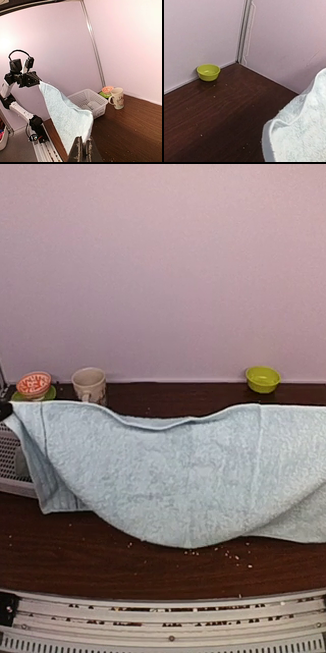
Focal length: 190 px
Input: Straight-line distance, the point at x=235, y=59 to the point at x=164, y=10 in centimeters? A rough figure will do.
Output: 57 cm
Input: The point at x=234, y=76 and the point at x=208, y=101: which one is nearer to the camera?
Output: the point at x=208, y=101
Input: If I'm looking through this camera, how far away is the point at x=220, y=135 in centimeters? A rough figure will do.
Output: 63 cm
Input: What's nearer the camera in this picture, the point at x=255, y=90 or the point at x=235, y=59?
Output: the point at x=255, y=90
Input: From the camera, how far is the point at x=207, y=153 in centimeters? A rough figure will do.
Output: 55 cm
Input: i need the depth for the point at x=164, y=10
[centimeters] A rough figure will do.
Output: 65 cm
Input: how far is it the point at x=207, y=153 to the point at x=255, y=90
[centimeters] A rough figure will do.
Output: 42 cm
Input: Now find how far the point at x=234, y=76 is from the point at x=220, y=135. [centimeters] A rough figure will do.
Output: 40 cm
